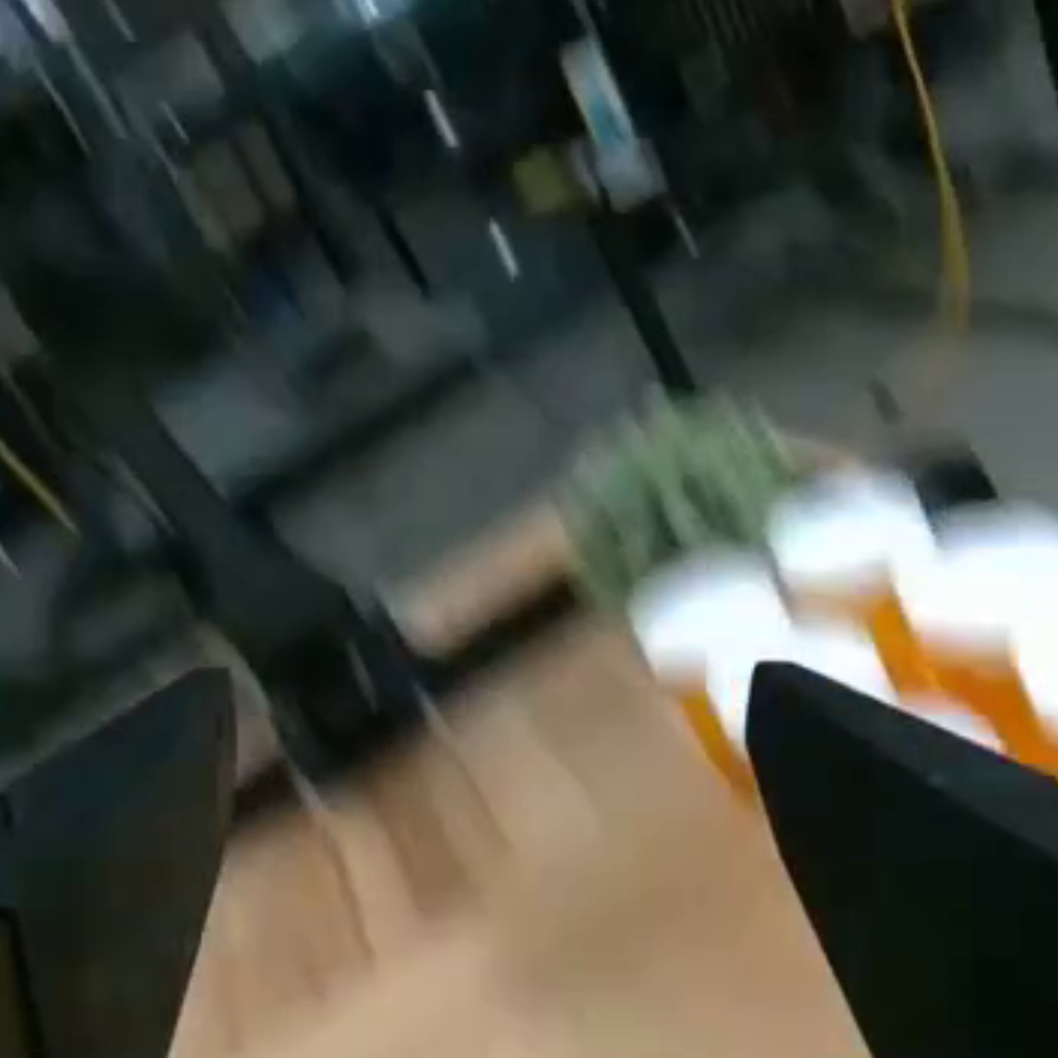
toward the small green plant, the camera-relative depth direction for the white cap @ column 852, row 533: farther
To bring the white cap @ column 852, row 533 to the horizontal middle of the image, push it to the left.
